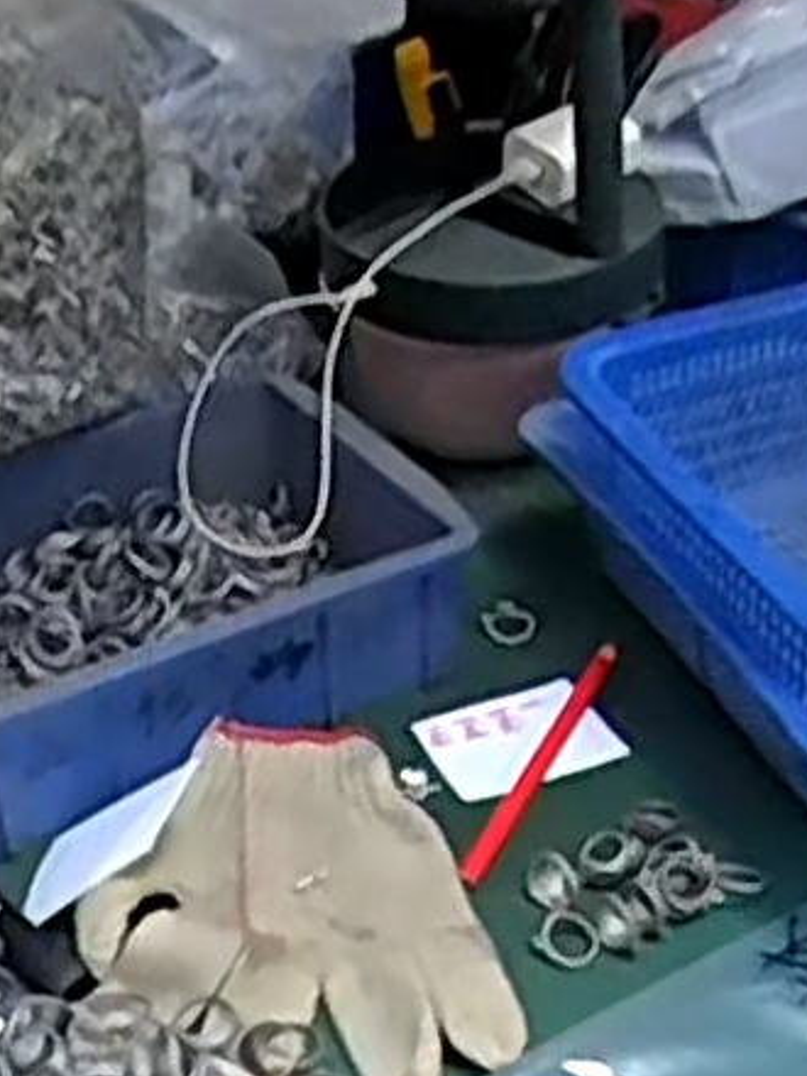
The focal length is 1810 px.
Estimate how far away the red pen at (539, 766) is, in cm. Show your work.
Edges: (613, 645), (464, 885)
Actual size across the line of sight ≈ 11.2 cm
Size in the image = √((613 - 464)² + (885 - 645)²) = 282 px
Depth = focal length · actual size / size in the image = 1810 · 11.2 / 282 = 71.9 cm
